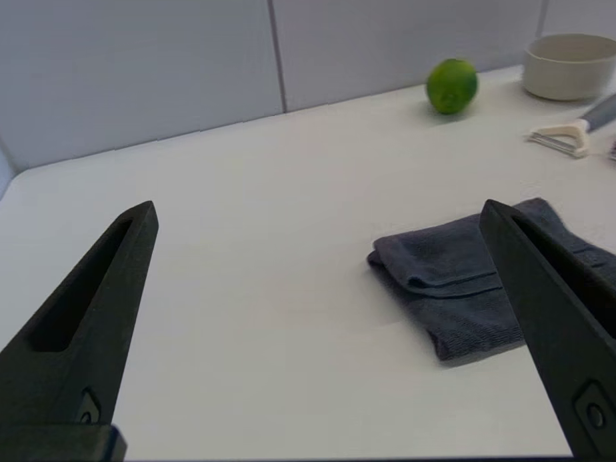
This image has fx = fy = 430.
[INFO] lens-to-spot at x=146, y=403 distance: 30.8 cm
[INFO] the spot at x=393, y=13 distance from lens: 60.0 cm
[INFO] the spot at x=177, y=119 distance from lens: 61.6 cm
[INFO] the spot at x=48, y=38 distance to camera: 51.5 cm
[INFO] direct distance the spot at x=48, y=38–the spot at x=397, y=137: 45.2 cm
